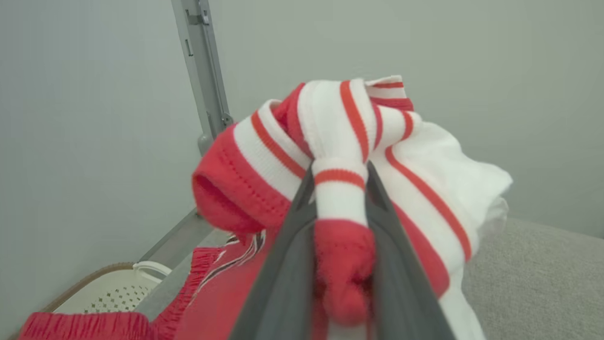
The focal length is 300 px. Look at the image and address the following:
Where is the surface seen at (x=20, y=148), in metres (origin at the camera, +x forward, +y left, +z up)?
(0.419, 0.379, 0.029)

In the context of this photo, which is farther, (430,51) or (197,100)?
(197,100)

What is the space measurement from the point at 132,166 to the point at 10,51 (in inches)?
9.85

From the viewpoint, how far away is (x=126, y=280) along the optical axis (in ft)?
1.85

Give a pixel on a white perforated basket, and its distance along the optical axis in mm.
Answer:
(109, 292), 557 mm

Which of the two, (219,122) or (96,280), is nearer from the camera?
(96,280)

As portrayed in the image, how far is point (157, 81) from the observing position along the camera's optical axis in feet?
1.91

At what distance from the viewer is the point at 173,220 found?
0.72 meters

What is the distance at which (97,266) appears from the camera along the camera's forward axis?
0.57 meters

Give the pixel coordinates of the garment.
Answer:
[339, 125]

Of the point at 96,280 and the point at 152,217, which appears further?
the point at 152,217

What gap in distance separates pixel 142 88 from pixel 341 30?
392 millimetres

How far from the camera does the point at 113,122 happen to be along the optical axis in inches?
20.71

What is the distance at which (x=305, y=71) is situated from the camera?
663 millimetres

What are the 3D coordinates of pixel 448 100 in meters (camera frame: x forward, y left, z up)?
(0.549, -0.288, 0.137)

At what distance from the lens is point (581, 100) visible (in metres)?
0.44

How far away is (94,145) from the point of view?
1.666 feet

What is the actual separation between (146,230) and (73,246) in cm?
14.1

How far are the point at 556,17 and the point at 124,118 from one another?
2.425 feet
